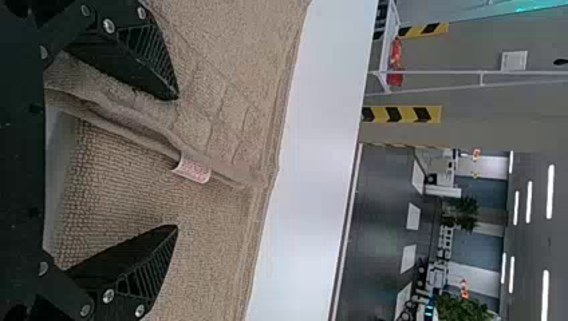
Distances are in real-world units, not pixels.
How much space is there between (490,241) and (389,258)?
884.6cm

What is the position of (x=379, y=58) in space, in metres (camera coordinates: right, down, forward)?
(0.690, -0.765, 2.186)

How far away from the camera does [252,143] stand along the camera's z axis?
0.873 ft

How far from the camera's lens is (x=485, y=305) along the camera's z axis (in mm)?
8038

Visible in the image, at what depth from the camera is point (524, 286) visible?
782.1cm

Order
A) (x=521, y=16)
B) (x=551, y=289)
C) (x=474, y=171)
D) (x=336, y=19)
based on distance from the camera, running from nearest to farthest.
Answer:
(x=336, y=19) < (x=521, y=16) < (x=551, y=289) < (x=474, y=171)

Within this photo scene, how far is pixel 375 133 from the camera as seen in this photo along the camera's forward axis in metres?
2.473

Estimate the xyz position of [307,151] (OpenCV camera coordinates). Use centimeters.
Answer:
(2.4, -0.9, 36.6)

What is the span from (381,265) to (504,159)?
912.7 centimetres

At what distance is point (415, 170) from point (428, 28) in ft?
16.341

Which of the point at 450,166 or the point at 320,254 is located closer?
the point at 320,254

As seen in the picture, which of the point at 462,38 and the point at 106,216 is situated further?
the point at 462,38

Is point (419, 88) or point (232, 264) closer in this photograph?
point (232, 264)

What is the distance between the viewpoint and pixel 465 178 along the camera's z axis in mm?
11458

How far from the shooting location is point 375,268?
4.149 metres

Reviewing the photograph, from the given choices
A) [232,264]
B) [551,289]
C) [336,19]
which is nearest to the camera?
[232,264]

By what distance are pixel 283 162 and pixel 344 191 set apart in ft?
0.623

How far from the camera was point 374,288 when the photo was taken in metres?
4.188

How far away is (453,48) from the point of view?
1.942 metres

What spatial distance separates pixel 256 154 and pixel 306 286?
0.731 feet

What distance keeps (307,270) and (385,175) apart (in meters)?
4.040

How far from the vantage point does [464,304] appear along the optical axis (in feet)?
24.733

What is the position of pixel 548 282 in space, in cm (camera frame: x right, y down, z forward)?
(548.2, 260.9, 609.3)
